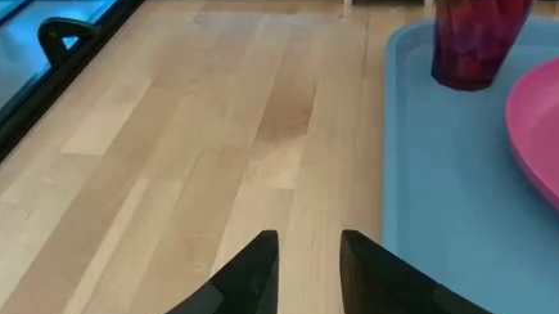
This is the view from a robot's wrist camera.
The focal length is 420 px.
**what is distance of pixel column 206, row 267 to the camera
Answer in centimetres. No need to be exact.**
30

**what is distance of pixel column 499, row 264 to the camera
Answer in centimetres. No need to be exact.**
29

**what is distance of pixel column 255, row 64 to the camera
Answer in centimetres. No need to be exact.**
49

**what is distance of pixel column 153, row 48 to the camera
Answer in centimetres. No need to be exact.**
54

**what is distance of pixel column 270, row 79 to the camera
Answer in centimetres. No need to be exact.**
47

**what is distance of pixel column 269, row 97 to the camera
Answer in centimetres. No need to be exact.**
45

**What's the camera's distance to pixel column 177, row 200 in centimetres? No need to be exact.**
35

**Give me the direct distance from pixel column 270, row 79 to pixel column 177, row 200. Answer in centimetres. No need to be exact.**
19

